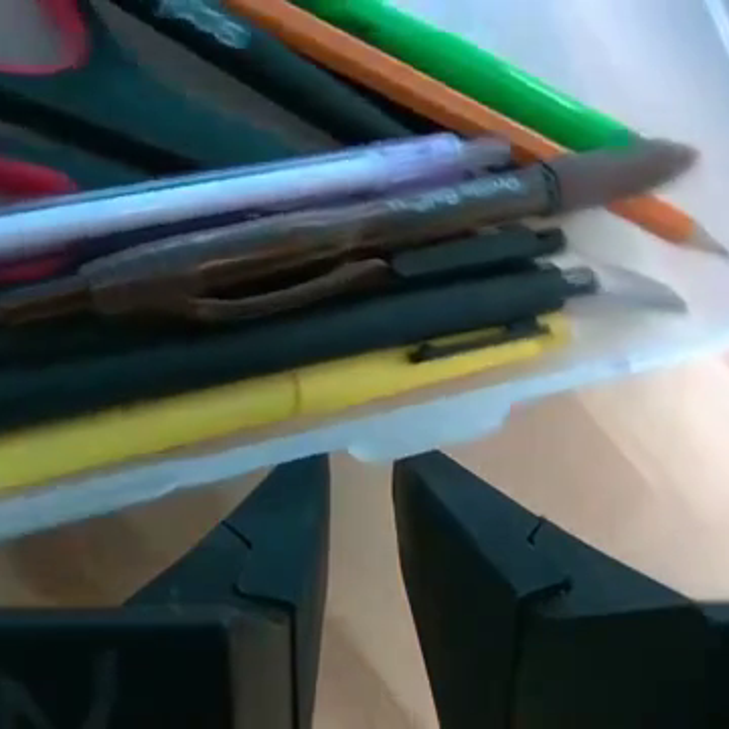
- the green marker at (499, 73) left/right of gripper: right
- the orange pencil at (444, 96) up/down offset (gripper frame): up by 5.9cm
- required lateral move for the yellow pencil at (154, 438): left
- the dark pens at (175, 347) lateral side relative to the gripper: left
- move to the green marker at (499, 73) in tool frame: right by 2.2cm, up by 6.3cm, forward by 3.2cm
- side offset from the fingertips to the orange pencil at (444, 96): right by 1.2cm
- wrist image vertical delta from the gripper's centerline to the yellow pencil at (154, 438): up by 1.2cm
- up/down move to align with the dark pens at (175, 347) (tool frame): up by 2.4cm
